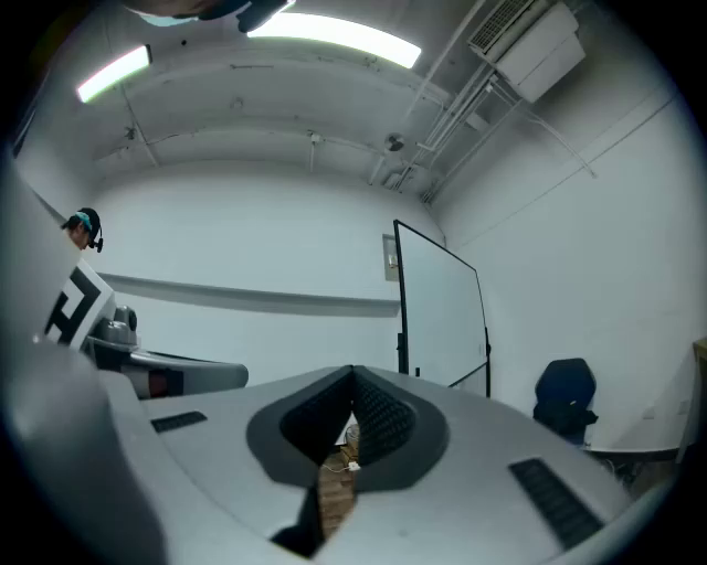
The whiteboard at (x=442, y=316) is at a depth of 85.5 centimetres.
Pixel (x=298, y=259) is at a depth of 136.1 centimetres.
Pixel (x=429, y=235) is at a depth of 204.7 centimetres.
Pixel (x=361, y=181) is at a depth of 194.8 centimetres.
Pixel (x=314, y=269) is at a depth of 138.1 centimetres.
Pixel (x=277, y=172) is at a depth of 156.8 centimetres.
